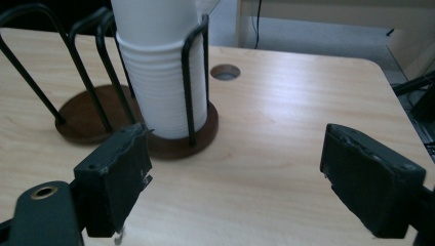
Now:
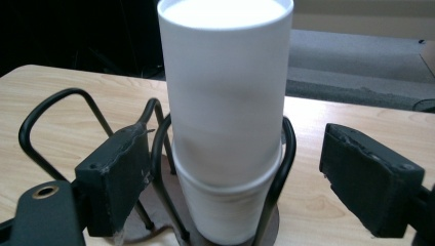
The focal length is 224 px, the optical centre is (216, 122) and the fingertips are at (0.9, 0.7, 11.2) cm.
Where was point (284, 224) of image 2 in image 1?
[224, 129]
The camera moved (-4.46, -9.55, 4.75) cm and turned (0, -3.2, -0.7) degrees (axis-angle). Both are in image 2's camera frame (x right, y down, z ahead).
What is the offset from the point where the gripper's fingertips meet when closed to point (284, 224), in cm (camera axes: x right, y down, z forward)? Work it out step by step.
Match in image 1: (224, 129)
Lens distortion: small
Corrected for the turn = (224, 129) rotated by (0, 3.2, 0.7) degrees = (236, 129)
Parallax in y = 129 - 224 = -95 px
Pixels from centre = 129 - 122 = 7 px
Depth = (focal length · move down - pixels from centre · move ahead) / parallax = (224 · (-9.55) - 7 · 4.75) / (-95) = (-2139.2 - 33.25) / (-95) = -2172.45 / (-95) = 22.9 cm
Right of the camera = (x - centre x) · depth / focal length = (284 - 216) · 22.9 / 224 = 7.0 cm
Down from the camera = (y - centre y) · depth / focal length = (224 - 122) · 22.9 / 224 = 10.4 cm
From the fingertips = (right, down, depth) - fingertips = (7.0, 10.4, 22.9) - (0.9, 0.7, 11.2) = (6.1, 9.7, 11.7) cm
Would the fingertips close on that exact spot? no
